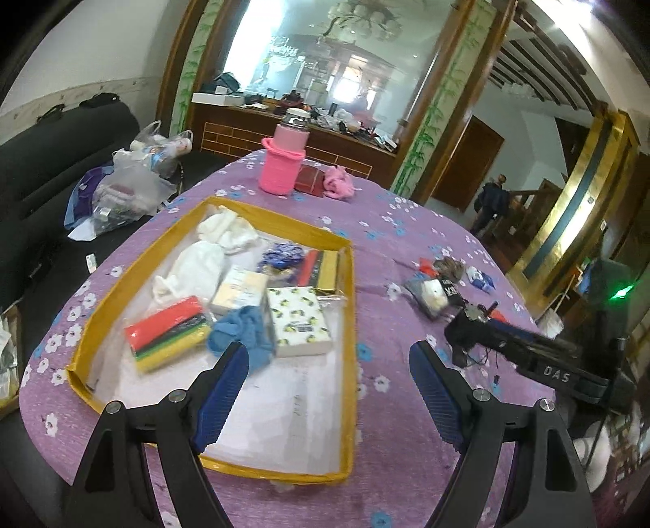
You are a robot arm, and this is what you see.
Q: The yellow-rimmed tray located at (284, 232) is it farther from camera than the dark red box located at (308, 180)? (yes/no)
A: no
Q: Range to the pink knitted bottle located at (284, 162)? Report lengths in inches. Answer in a sentence.
A: I'd say 17.8 in.
Q: Which of the pink cloth located at (336, 182) and the lemon-print tissue pack located at (298, 320) is the camera farther from? Answer in a sentence.
A: The more distant is the pink cloth.
Q: distance from camera to the blue cloth located at (243, 331)? Report lengths in inches. Tell me briefly.
A: 8.1 in from the camera.
Q: The person located at (493, 202) vs pixel (302, 125): is the first one farther from the camera? (yes/no)
A: yes
Q: how far between the striped sponge pack located at (168, 331) and the dark red box located at (308, 180)
Report lengths in inches. Answer in a sentence.
A: They're about 19.1 in apart.
Q: Find out if the striped sponge pack located at (168, 331) is farther than 10 in from the camera
(yes/no)
A: no
